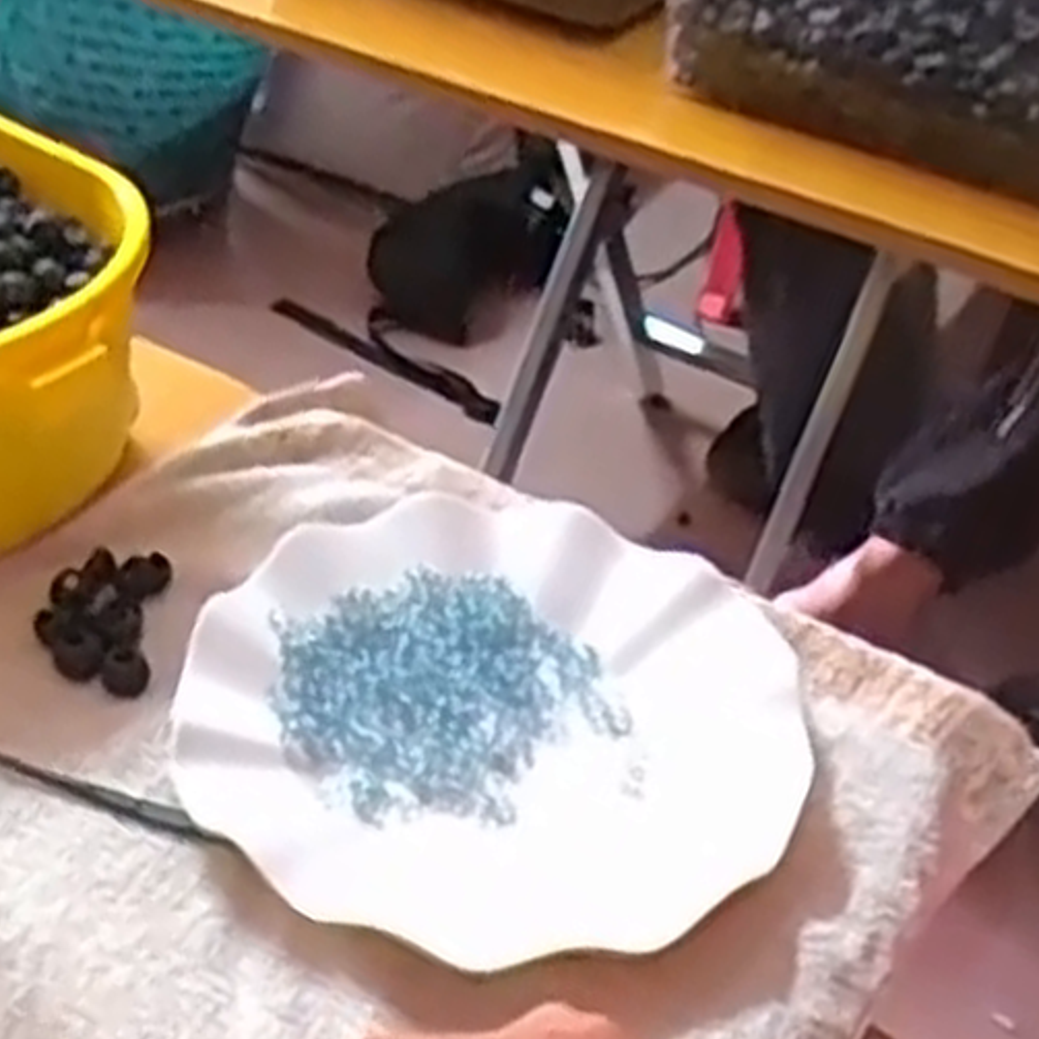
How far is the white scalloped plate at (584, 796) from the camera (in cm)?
50.2
